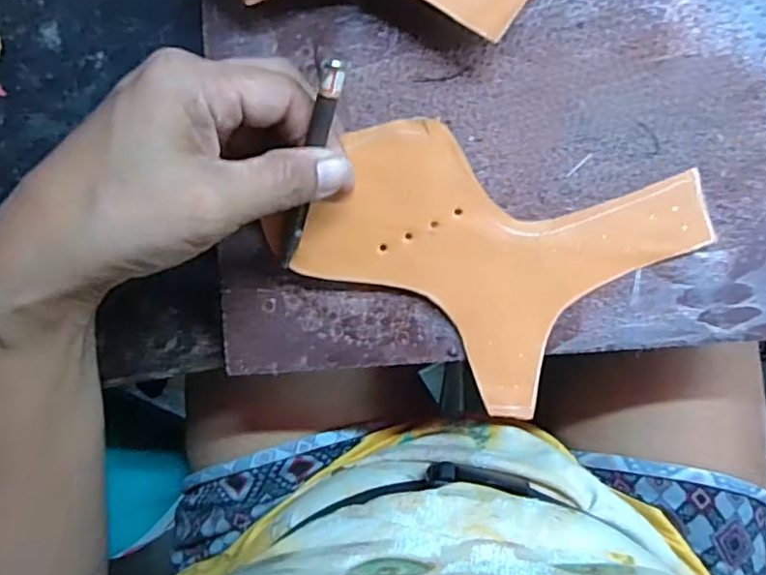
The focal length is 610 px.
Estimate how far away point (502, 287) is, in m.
0.252
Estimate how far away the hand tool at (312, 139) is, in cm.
24.1
